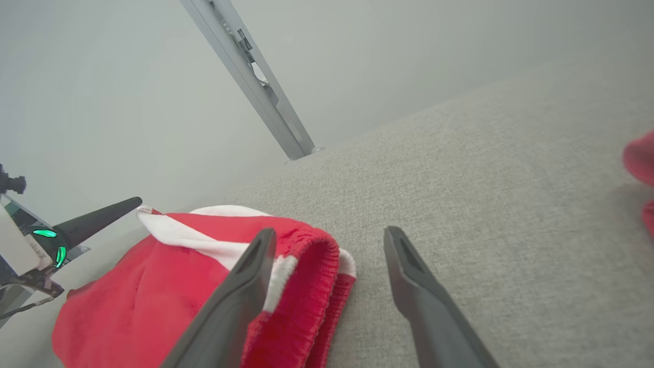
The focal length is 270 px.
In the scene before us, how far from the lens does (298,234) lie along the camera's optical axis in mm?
123

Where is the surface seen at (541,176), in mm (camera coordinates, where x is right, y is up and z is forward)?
(113, 4, 143)

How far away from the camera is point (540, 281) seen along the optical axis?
0.102m

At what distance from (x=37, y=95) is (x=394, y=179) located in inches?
34.38

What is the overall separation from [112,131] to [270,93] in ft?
1.373

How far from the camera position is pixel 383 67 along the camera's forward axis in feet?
1.681

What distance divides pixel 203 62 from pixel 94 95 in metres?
0.292

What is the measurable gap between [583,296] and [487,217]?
0.052 m

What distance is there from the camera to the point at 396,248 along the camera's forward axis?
0.088 meters

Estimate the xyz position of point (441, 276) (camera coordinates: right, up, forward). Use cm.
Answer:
(5.3, -4.3, 12.2)

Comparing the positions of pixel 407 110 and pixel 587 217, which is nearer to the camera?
pixel 587 217

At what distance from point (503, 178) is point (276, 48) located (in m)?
0.482

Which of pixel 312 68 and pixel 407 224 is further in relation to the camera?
pixel 312 68

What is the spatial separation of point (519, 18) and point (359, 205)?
0.465 metres

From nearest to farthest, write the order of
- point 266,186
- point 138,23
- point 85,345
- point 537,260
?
point 537,260 < point 85,345 < point 266,186 < point 138,23

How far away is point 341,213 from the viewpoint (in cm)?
19.4

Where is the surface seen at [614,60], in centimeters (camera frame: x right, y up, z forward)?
(21.2, 9.2, 19.9)

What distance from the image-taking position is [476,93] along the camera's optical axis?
253 mm

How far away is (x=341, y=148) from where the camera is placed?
292 mm

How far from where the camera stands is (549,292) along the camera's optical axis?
9.8 cm

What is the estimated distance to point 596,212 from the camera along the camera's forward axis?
0.114 meters

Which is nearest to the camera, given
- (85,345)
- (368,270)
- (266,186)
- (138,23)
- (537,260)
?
(537,260)

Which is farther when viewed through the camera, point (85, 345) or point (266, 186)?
point (266, 186)
